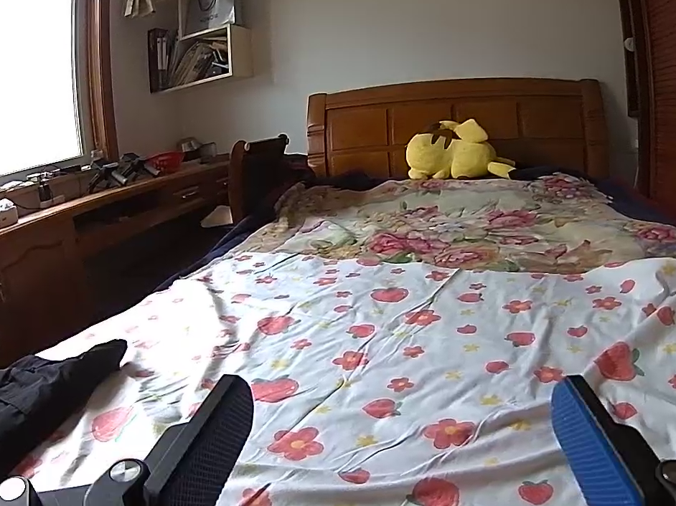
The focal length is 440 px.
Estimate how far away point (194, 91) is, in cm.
201.4
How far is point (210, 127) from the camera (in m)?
2.093
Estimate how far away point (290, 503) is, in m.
0.340
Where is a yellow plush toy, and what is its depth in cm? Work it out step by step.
Pixel: (453, 149)
Opposite edges: (406, 150), (492, 148)
Apparent size = √((492 - 406)² + (150 - 148)²) = 86 px
Physical size ≈ 35.6 cm
Depth = focal length · physical size / apparent size = 440 · 35.6 / 86 = 182.1 cm
